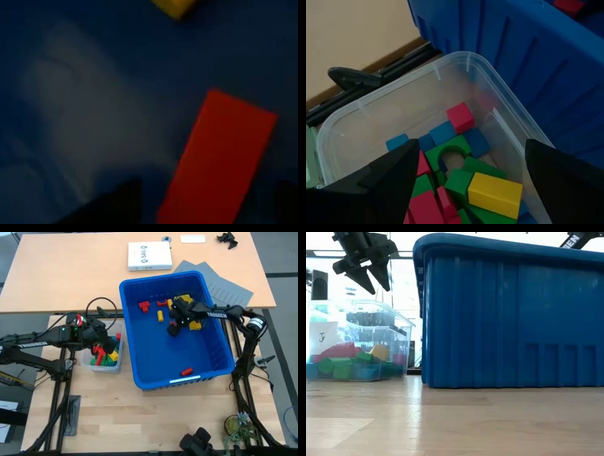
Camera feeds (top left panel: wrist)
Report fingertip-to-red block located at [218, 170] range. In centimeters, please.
Distance is 1.7 centimeters.
